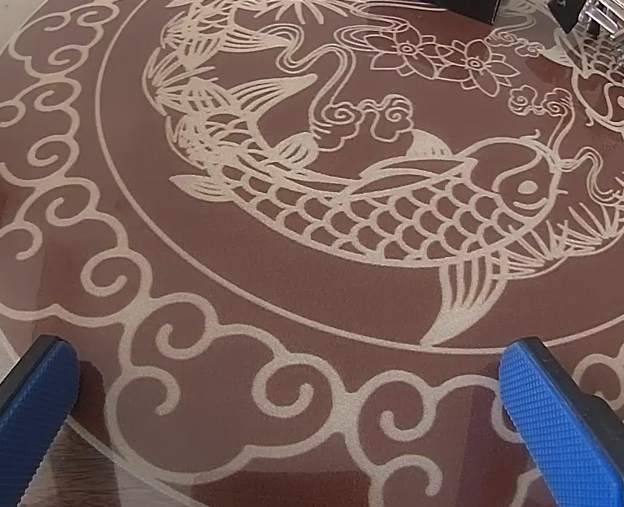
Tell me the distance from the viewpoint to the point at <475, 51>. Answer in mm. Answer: 181 millimetres
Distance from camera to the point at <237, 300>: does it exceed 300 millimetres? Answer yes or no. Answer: no
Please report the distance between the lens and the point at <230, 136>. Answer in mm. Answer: 153 millimetres
